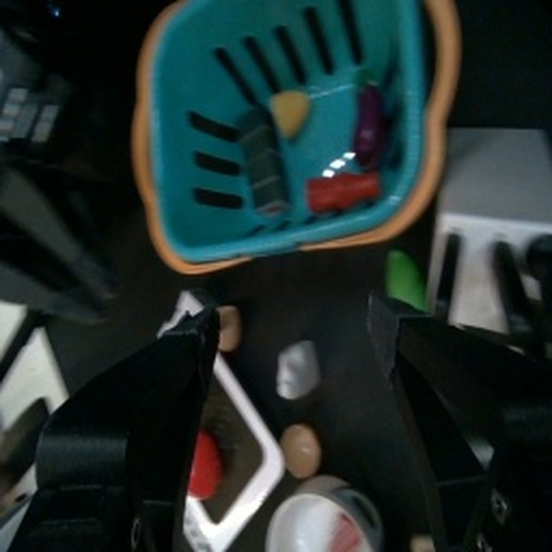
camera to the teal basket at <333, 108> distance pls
390 mm.
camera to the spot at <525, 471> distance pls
70 mm.
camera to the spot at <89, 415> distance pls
75 mm.
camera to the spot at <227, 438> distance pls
410 mm.
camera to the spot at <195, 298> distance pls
435 mm.
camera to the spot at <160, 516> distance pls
99 mm.
